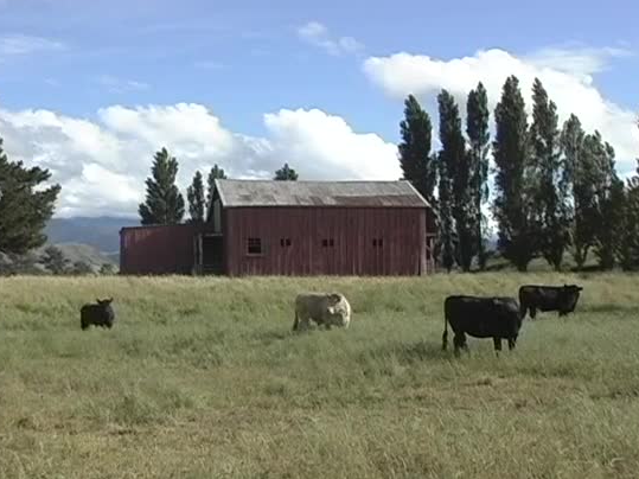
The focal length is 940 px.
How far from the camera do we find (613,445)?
23.5ft

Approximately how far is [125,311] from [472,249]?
3762 cm

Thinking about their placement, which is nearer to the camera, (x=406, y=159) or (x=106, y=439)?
(x=106, y=439)

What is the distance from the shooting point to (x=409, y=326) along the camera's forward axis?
72.0 feet

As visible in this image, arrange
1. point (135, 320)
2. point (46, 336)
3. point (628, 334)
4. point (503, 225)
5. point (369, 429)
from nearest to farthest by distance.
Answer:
point (369, 429), point (628, 334), point (46, 336), point (135, 320), point (503, 225)

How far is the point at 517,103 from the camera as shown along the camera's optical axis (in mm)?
63144

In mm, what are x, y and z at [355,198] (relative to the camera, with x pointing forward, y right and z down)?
(50330, 1896, -2180)

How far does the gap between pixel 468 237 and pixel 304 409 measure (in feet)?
174

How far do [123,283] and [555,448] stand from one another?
1084 inches

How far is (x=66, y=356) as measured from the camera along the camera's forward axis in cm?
1806

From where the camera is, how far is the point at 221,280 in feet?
123

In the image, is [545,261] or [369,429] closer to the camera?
[369,429]

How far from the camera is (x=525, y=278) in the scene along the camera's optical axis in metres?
39.2

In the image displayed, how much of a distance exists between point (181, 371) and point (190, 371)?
0.44ft

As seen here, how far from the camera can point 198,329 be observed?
2241 centimetres

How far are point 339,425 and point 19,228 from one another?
610cm

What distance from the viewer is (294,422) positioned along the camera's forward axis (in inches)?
396

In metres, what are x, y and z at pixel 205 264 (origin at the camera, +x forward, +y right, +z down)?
(50.90, -6.13, 1.37)

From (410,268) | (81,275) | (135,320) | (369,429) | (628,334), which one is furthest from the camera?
(410,268)

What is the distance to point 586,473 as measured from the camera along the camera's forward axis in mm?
6345

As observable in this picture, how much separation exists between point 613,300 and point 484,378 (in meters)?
15.8

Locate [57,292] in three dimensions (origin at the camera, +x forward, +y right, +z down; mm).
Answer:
(29881, -8269, 1665)

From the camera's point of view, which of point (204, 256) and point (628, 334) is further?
point (204, 256)
